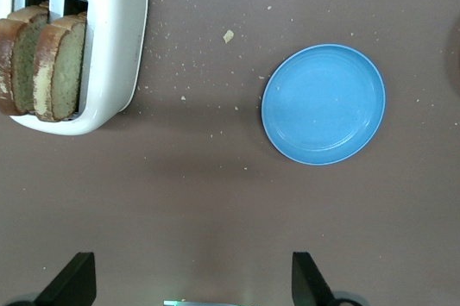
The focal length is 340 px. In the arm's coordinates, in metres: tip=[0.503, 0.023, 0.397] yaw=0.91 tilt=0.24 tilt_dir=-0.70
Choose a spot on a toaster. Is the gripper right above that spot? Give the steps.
Toaster: at (114, 26)
Going straight down, the gripper lands at: (212, 90)
Error right in the image ≈ -0.102 m
Error up in the image ≈ 0.107 m
Image right, in the arm's axes = (cos(yaw), sin(yaw)) = (cos(0.91), sin(0.91)) = (0.614, 0.790)
Image up, in the arm's axes = (-sin(yaw), cos(yaw)) = (-0.790, 0.614)
Move = error right × image right + error up × image up = -0.102 × (0.614, 0.790) + 0.107 × (-0.790, 0.614) = (-0.147, -0.015) m
Goal = tip + move = (0.503, 0.023) + (-0.147, -0.015) = (0.356, 0.008) m
Length of the move = √((-0.147)² + (-0.015)²) = 0.148 m
Lined up (within 0.02 m)? 0.148 ≥ 0.02, so no
